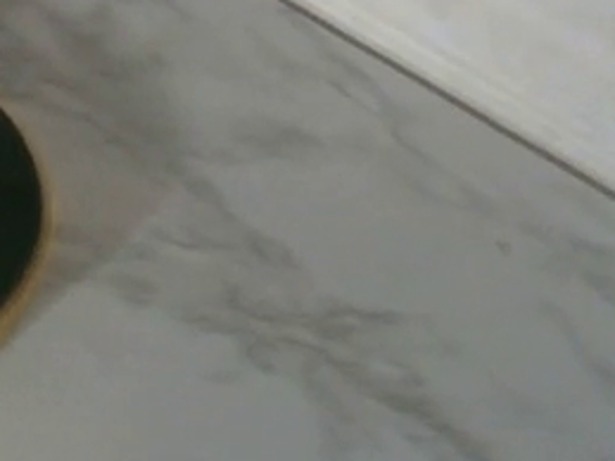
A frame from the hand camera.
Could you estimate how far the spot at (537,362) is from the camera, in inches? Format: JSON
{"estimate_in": 16.7}
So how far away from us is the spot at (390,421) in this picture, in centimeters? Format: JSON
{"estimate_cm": 37.0}
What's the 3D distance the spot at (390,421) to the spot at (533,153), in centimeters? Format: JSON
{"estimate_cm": 22.5}
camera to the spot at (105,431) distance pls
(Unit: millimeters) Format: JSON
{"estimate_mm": 319}
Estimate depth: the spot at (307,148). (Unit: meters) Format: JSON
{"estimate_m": 0.450}
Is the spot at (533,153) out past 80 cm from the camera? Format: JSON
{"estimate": false}
